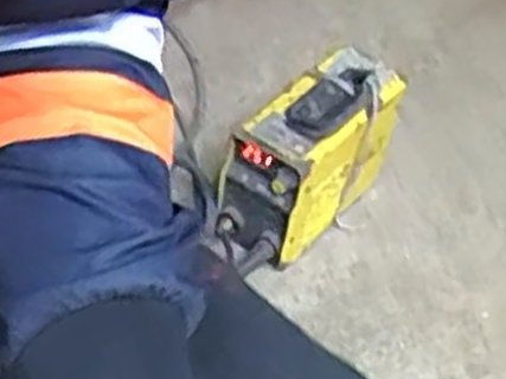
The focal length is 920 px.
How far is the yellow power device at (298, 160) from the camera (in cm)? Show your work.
Endpoints: (222, 251), (399, 74)
Actual span: about 29.3 cm
Span in the image = sqrt((399 - 222)^2 + (251 - 74)^2) = 250 px
Depth = focal length * actual span / span in the image = 920 * 29.3 / 250 = 107.8 cm
